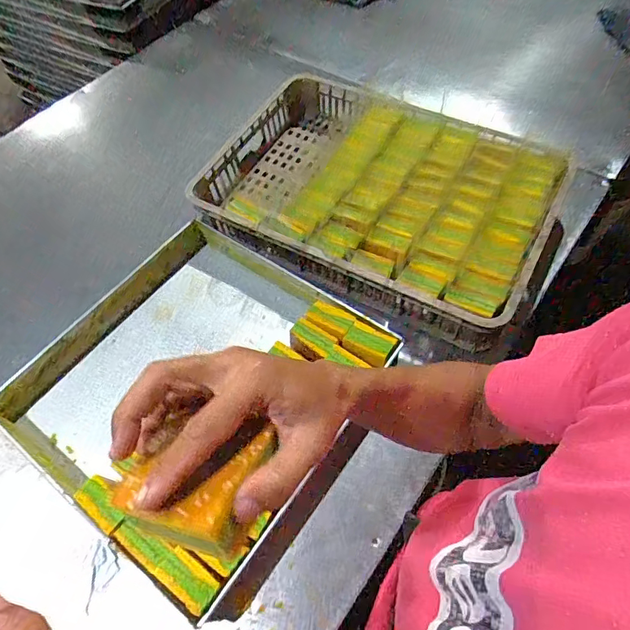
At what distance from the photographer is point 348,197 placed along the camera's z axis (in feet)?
2.65

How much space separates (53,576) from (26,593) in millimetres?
34

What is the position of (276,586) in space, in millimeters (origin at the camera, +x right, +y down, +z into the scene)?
(-49, 346, 567)

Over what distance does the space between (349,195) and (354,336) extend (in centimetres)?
28.0

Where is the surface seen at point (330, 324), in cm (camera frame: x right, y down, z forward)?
(2.4, 1.4, 68.8)

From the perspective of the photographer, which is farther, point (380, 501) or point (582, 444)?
point (380, 501)

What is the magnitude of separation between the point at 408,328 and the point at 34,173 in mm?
924

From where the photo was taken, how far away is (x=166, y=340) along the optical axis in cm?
75.8

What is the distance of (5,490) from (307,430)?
608 millimetres

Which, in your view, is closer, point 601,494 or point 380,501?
point 601,494

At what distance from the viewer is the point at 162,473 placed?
0.737ft

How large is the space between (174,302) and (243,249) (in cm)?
15.6

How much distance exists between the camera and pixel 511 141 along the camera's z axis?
85.6cm

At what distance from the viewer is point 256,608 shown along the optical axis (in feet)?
1.83

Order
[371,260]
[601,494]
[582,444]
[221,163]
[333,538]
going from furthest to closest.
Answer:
[221,163] → [371,260] → [333,538] → [582,444] → [601,494]

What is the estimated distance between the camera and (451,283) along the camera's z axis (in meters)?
0.69

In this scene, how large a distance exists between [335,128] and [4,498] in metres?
0.90

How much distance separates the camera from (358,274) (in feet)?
2.38

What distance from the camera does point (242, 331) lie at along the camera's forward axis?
76.2 cm

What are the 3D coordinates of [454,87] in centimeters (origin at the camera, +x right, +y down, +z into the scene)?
(33.4, -54.5, 106.6)

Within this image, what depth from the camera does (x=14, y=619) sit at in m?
0.18

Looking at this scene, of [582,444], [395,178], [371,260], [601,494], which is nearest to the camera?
[601,494]

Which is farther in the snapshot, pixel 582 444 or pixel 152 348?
pixel 152 348
